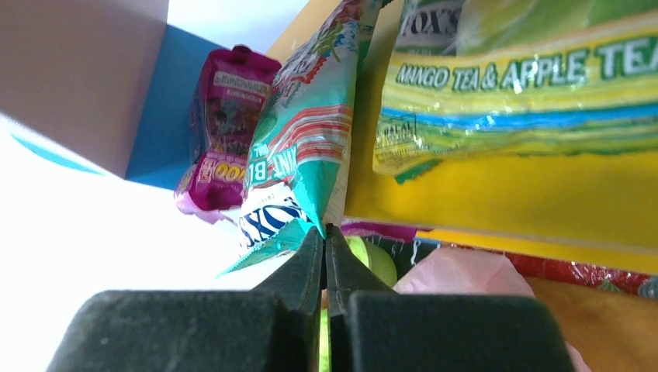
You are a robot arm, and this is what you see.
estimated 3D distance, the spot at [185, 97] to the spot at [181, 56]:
51 mm
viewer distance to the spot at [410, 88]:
104 mm
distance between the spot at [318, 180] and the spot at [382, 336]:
106 mm
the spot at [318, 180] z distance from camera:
135 mm
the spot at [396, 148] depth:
109 mm
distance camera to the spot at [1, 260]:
492 mm
